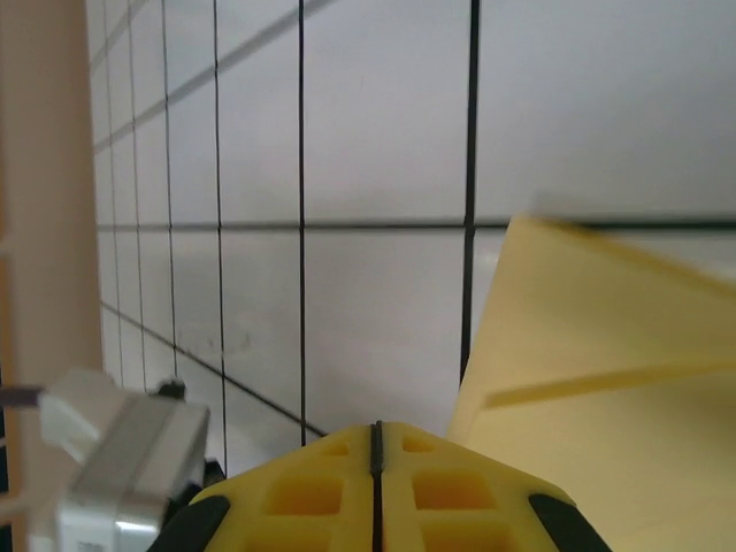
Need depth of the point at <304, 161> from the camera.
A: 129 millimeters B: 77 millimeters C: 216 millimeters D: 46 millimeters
C
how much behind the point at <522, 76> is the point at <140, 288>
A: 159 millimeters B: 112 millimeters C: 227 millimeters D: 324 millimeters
D
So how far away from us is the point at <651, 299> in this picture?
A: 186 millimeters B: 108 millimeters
B
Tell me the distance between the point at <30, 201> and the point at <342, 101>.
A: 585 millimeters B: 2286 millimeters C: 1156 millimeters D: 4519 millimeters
A
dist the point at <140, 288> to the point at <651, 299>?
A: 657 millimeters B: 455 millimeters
B
